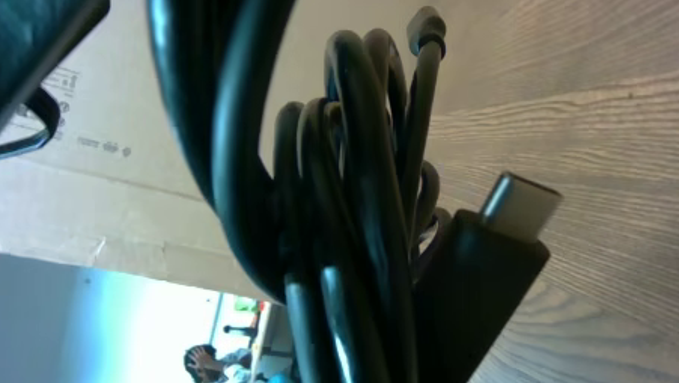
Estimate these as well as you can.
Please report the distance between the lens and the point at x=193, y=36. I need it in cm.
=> 6.3 centimetres
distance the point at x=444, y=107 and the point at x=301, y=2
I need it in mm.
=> 340 millimetres
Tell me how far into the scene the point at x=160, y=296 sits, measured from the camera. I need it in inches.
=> 149.9 inches
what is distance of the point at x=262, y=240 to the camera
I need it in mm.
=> 74 millimetres
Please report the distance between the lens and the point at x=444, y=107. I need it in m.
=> 0.697 metres
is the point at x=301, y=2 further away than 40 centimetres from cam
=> yes
